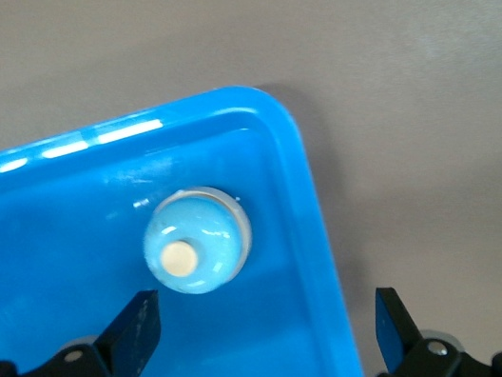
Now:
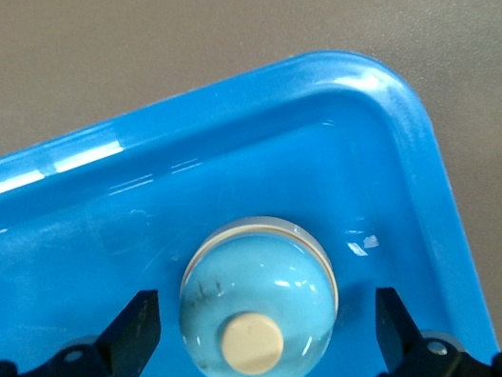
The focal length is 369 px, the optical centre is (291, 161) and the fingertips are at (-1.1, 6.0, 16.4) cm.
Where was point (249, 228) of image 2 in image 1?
[193, 193]
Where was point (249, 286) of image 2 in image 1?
[182, 227]
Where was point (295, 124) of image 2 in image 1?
[227, 128]
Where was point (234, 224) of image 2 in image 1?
[187, 189]
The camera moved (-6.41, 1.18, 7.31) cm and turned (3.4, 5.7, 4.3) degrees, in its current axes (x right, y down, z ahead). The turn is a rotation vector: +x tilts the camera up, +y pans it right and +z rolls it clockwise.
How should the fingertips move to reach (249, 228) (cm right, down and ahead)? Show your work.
Same point in image 1: (193, 193)
Lens distortion: small
Corrected for the turn = (193, 193) rotated by (-3.4, -5.7, -4.3) degrees = (155, 226)
Disparity in x = 155 - 249 = -94 px
Pixels from centre = 155 - 291 = -136 px
Depth = (focal length * move right - pixels from centre * move ahead) / disparity = (369 * (-6.41) - (-136) * 7.31) / (-94) = (-2365.29 - (-994.16)) / (-94) = -1371.13 / (-94) = 14.6 cm
Right of the camera = (x - centre x) * depth / focal length = (249 - 291) * 14.6 / 369 = -1.7 cm
Down from the camera = (y - centre y) * depth / focal length = (228 - 161) * 14.6 / 369 = 2.7 cm
From the fingertips = (right, down, depth) - fingertips = (-1.7, 2.7, 14.6) - (-1.1, 6.0, 16.4) = (-0.6, -3.3, -1.8) cm
If I closed now, would that point be between the fingertips? no
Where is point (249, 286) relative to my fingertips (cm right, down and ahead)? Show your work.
Same point in image 1: (182, 227)
Lens distortion: small
Corrected for the turn = (182, 227) rotated by (-3.4, -5.7, -4.3) degrees = (145, 262)
Disparity in x = 145 - 249 = -104 px
Pixels from centre = 145 - 291 = -146 px
Depth = (focal length * move right - pixels from centre * move ahead) / disparity = (369 * (-6.41) - (-146) * 7.31) / (-104) = (-2365.29 - (-1067.26)) / (-104) = -1298.03 / (-104) = 12.5 cm
Right of the camera = (x - centre x) * depth / focal length = (249 - 291) * 12.5 / 369 = -1.4 cm
Down from the camera = (y - centre y) * depth / focal length = (286 - 161) * 12.5 / 369 = 4.2 cm
From the fingertips = (right, down, depth) - fingertips = (-1.4, 4.2, 12.5) - (-1.1, 6.0, 16.4) = (-0.3, -1.8, -3.9) cm
If I closed now, would that point be between the fingertips? no
